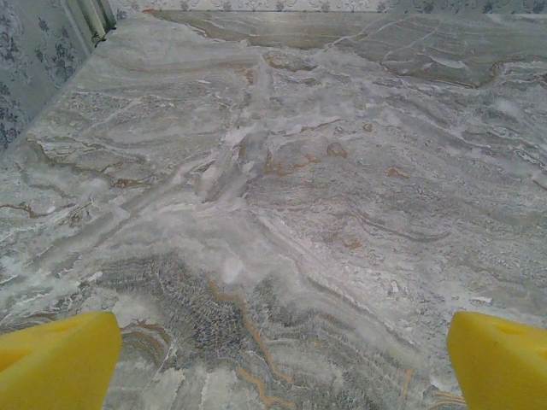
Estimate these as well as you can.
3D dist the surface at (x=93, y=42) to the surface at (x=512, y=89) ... 46 centimeters
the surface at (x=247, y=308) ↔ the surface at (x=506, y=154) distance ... 20 centimeters
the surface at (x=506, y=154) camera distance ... 22 centimeters
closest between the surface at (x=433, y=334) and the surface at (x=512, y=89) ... the surface at (x=433, y=334)
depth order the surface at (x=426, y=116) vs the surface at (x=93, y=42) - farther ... the surface at (x=93, y=42)
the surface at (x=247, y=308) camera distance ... 16 centimeters
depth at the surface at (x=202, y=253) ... 18 centimeters
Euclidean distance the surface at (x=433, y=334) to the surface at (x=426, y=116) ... 16 centimeters
